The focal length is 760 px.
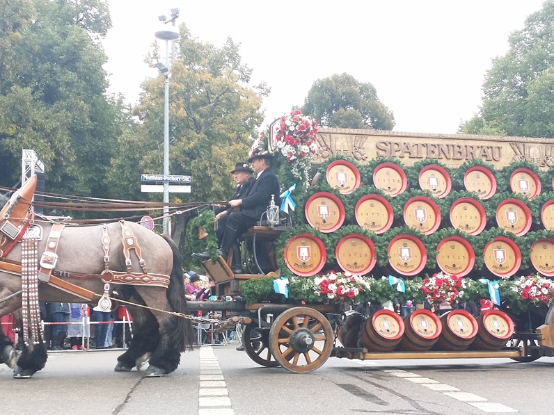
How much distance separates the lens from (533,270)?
11.6 m

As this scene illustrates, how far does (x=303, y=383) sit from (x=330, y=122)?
4400 cm

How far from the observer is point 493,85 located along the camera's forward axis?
34671mm

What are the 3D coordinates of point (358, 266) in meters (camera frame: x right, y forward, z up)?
(1.13, 10.62, -0.82)

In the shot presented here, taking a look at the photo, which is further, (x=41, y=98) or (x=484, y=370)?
(x=41, y=98)

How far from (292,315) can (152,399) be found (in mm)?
3040

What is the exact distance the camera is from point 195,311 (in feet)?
34.2

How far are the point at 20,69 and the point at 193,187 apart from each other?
823 centimetres

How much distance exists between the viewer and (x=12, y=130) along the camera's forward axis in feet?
88.0

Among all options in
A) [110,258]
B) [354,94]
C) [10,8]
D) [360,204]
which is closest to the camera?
[110,258]

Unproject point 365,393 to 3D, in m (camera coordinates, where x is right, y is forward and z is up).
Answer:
(0.93, 8.08, -1.97)

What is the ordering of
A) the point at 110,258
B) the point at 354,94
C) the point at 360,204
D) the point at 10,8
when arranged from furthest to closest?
1. the point at 354,94
2. the point at 10,8
3. the point at 360,204
4. the point at 110,258

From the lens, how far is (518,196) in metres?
11.6

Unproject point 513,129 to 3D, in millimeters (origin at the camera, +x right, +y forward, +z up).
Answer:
(9917, 32588, 3282)

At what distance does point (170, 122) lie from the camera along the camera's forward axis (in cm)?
3263

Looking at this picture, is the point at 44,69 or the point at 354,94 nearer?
the point at 44,69

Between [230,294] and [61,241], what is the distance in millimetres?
2600

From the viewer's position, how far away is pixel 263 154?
35.7 ft

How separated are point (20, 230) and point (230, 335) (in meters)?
11.5

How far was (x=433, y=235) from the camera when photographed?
35.9ft

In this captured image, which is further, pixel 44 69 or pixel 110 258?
pixel 44 69

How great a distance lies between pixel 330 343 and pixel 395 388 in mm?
1667

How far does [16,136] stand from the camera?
2681 cm
